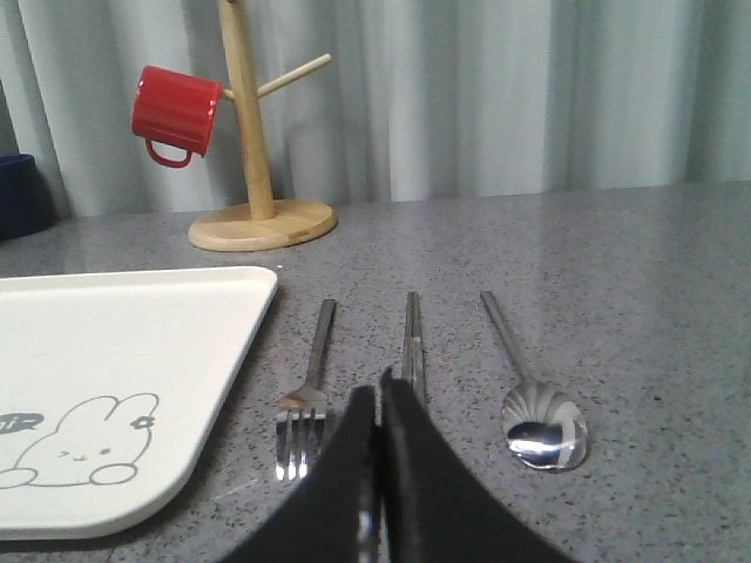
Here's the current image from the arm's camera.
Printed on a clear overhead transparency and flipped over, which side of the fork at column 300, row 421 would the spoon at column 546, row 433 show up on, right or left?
left
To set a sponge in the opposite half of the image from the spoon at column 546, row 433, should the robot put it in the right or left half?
left
